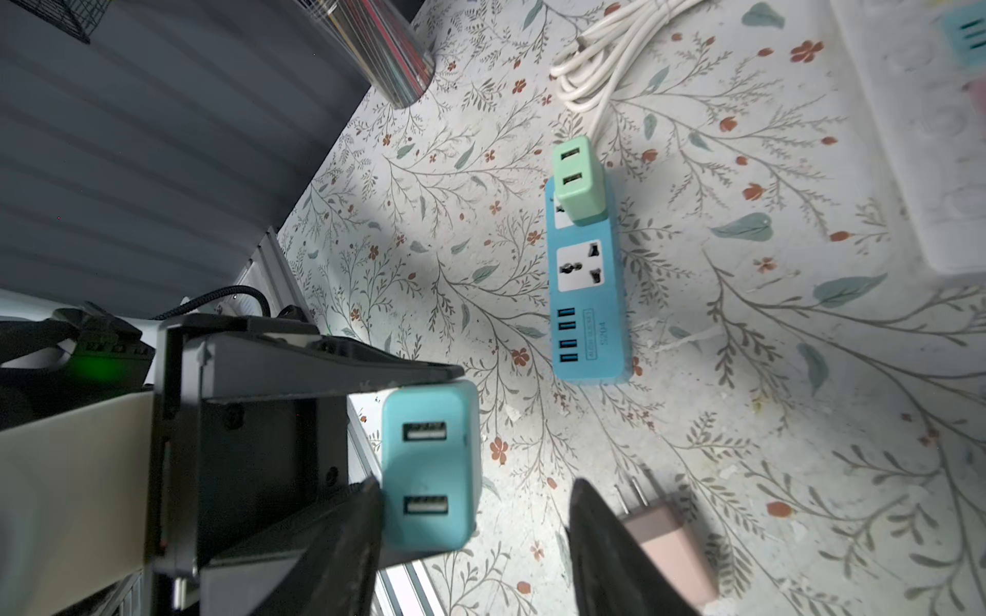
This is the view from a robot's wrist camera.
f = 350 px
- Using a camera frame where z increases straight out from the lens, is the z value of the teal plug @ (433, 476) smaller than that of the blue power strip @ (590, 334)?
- yes
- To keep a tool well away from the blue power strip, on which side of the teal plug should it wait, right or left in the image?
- left
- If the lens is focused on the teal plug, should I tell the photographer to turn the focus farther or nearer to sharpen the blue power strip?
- farther
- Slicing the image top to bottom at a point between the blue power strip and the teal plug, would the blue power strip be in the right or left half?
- right
